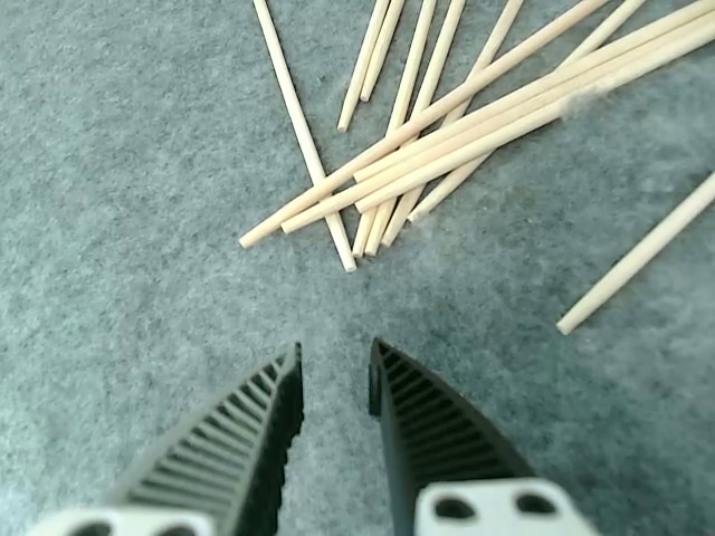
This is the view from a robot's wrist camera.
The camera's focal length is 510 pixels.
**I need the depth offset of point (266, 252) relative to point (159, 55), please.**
-0.048 m

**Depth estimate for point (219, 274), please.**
0.170 m

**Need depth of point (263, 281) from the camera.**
0.164 m

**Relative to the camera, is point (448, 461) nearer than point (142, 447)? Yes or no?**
yes

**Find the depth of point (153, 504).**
0.077 m

